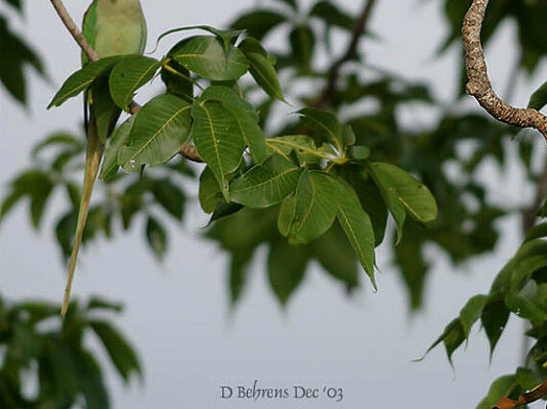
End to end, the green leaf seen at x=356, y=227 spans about 170 mm.
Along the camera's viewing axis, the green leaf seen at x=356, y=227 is 1962 mm out.
